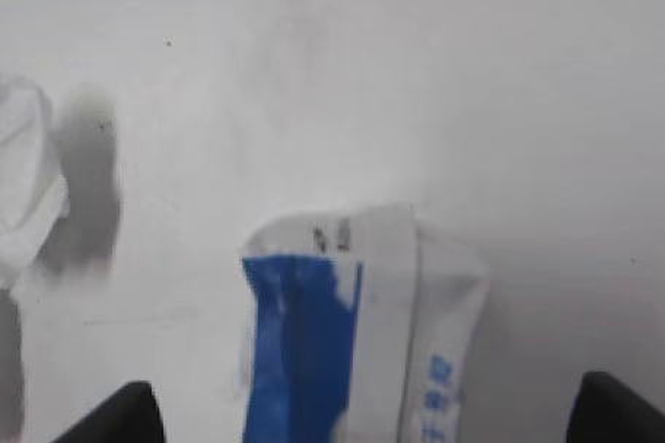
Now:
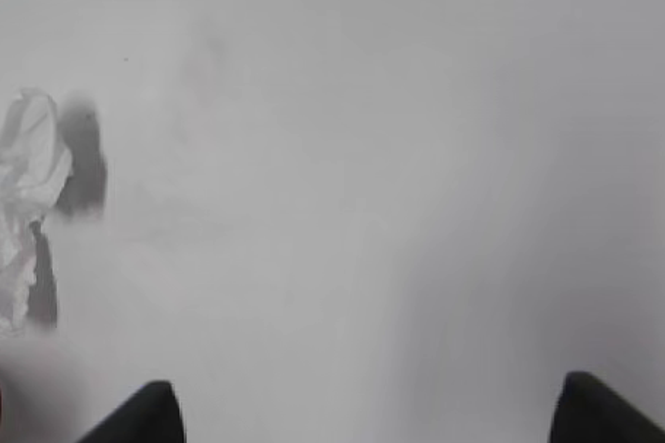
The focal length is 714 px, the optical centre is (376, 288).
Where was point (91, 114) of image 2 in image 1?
[106, 122]
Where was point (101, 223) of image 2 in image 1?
[103, 287]
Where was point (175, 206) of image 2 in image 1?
[220, 272]
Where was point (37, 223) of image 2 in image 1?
[2, 289]
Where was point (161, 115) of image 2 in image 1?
[212, 134]
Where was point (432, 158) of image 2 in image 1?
[617, 229]
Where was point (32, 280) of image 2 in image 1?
out of view
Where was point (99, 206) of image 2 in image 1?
[104, 261]
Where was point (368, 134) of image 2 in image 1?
[523, 187]
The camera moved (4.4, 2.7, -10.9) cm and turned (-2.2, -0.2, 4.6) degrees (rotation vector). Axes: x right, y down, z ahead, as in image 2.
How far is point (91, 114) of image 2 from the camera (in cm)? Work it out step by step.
Match in image 1: (106, 122)
Lens distortion: small
With the camera's turn undone = (106, 122) rotated by (2.2, 0.2, -4.6) degrees = (93, 115)
Shift in x = 93 - 91 = 2 px, too small to triangulate
Estimated depth: about 30.4 cm
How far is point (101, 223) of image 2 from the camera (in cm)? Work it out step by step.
Match in image 1: (103, 287)
Lens distortion: small
With the camera's turn undone = (103, 287) rotated by (2.2, 0.2, -4.6) degrees = (105, 281)
Shift in y = 281 - 223 = 58 px
Pixels from centre = 281 - 288 = -7 px
Depth = (focal length * move down - pixels from centre * move ahead) / shift = (714 * 2.7 - (-7) * (-10.9)) / 58 = (1927.8 - 76.3) / 58 = 1851.5 / 58 = 31.9 cm
